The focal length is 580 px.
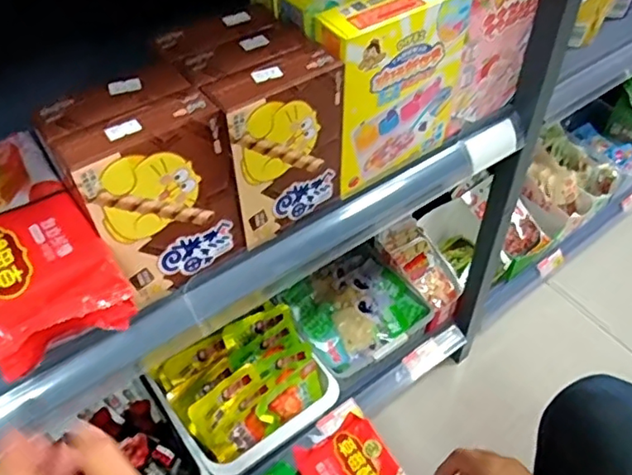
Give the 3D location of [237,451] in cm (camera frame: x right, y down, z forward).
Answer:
(-10.4, 29.0, 79.8)

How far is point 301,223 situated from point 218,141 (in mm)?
149

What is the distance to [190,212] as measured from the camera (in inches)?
17.78

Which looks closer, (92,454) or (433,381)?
(92,454)

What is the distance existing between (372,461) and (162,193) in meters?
0.40

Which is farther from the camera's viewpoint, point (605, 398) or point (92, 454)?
point (605, 398)

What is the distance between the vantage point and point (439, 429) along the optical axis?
101.6 cm

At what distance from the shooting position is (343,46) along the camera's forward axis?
1.443 ft

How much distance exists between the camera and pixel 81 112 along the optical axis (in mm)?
404

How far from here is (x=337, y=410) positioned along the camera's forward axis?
881 millimetres

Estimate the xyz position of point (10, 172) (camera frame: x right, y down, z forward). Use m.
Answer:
(-0.232, -0.050, 0.464)

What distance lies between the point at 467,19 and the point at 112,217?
0.34 meters

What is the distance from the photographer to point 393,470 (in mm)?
635

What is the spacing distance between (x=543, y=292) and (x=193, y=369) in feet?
2.27

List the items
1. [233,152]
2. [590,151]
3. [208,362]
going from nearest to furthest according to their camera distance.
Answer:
[233,152]
[208,362]
[590,151]

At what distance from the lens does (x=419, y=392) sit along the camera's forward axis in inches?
40.90

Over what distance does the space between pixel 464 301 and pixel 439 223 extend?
0.623ft

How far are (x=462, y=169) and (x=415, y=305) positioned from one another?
35.1 centimetres

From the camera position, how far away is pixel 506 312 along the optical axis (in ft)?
3.65

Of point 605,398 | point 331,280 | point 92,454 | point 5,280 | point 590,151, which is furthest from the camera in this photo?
point 590,151

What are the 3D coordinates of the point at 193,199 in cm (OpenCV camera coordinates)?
(-9.1, -2.8, 44.5)

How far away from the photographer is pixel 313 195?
1.729 feet
